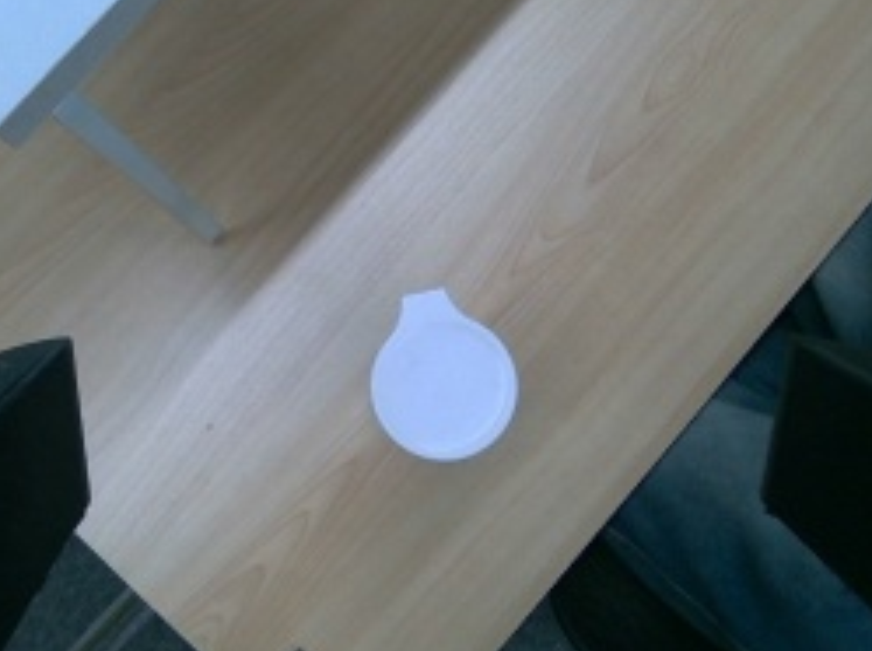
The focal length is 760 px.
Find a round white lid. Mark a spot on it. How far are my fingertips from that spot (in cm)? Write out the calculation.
Where the fingertips would meet: at (404, 373), depth ≈ 11.4 cm
Round white lid: at (443, 379), depth ≈ 32.8 cm
Ahead = object depth − fingertip depth = 32.8 − 11.4 = 21.4 cm
Right of the fingertips ≈ 3.5 cm
Down from the fingertips ≈ 1.7 cm
Total distance = √(ahead² + right² + down²) = √(21.4² + 3.5² + 1.7²) = 21.8 cm
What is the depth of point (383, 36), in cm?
47.2
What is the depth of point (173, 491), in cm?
44.7
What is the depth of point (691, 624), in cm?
58.3
